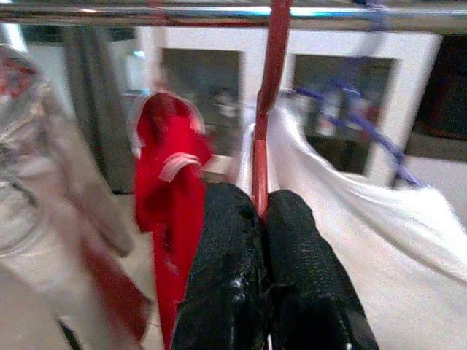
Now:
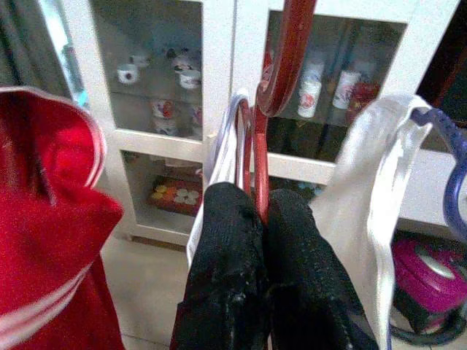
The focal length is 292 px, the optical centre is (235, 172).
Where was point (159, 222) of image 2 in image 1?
hidden
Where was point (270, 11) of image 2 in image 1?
[295, 55]
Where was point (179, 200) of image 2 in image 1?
hidden
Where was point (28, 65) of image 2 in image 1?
[101, 106]
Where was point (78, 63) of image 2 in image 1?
hidden
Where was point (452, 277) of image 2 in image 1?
out of view
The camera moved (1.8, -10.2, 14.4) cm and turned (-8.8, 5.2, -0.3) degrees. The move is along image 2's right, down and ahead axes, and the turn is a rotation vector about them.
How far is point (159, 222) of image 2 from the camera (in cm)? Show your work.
Match in image 1: hidden, so can't triangulate
Depth ≈ 100.4 cm
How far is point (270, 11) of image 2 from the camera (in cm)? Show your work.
Match in image 1: (295, 55)
Lens distortion: small
Corrected for the turn = (295, 55) rotated by (8.8, -5.2, 0.3) degrees = (272, 2)
Shift in y = 2 - 11 = -9 px, too small to triangulate
Depth ≈ 53.8 cm
